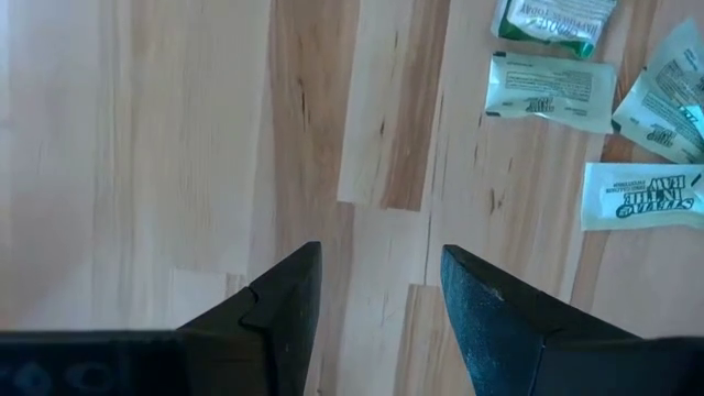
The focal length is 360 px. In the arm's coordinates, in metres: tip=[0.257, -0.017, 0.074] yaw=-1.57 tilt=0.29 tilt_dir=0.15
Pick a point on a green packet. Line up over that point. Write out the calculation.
Green packet: at (563, 22)
Going straight down, the gripper lands at: (381, 227)
Gap right in the picture ≈ 0.089 m
Gap up in the picture ≈ 0.101 m
Picture right, in the arm's axes = (cos(yaw), sin(yaw)) = (cos(-1.57), sin(-1.57)) = (0.001, -1.000)
Picture up, in the arm's axes = (-sin(yaw), cos(yaw)) = (1.000, 0.001)
Move = gap right * picture right + gap up * picture up = 0.089 * (0.001, -1.000) + 0.101 * (1.000, 0.001) = (0.101, -0.089) m
New position = tip + move = (0.257, -0.017) + (0.101, -0.089) = (0.358, -0.106) m
Length of the move = sqrt(0.101^2 + (-0.089)^2) = 0.135 m
Lined up to begin with (within 0.02 m)? 0.135 >= 0.02, so no
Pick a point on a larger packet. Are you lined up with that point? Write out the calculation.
Larger packet: at (658, 114)
Going straight down, the gripper lands at: (381, 227)
Gap right in the picture ≈ 0.138 m
Gap up in the picture ≈ 0.057 m
Picture right, in the arm's axes = (cos(yaw), sin(yaw)) = (cos(-1.57), sin(-1.57)) = (0.001, -1.000)
Picture up, in the arm's axes = (-sin(yaw), cos(yaw)) = (1.000, 0.001)
Move = gap right * picture right + gap up * picture up = 0.138 * (0.001, -1.000) + 0.057 * (1.000, 0.001) = (0.057, -0.138) m
New position = tip + move = (0.257, -0.017) + (0.057, -0.138) = (0.314, -0.155) m
Length of the move = sqrt(0.057^2 + (-0.138)^2) = 0.149 m
Lined up (within 0.02 m)? 0.149 >= 0.02, so no
